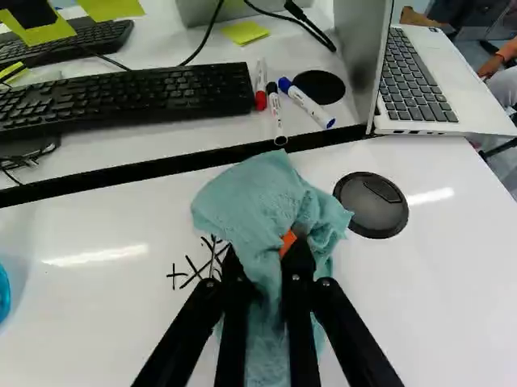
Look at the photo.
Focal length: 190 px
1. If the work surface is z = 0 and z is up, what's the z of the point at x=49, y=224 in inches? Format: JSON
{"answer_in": 0.0}
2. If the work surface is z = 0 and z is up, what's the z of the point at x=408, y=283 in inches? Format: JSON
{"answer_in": 0.0}
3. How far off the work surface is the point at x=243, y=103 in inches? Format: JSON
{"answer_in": 0.9}
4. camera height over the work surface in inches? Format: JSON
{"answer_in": 8.4}
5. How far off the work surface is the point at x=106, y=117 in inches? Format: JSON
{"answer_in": 1.1}
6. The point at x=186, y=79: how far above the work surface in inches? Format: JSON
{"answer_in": 0.9}
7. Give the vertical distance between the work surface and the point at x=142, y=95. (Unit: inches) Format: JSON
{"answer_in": 1.1}
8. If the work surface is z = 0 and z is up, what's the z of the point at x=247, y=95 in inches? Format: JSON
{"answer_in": 1.0}
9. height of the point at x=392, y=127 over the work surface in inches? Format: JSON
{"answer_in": 0.7}
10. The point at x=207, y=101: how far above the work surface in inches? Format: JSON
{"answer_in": 1.1}
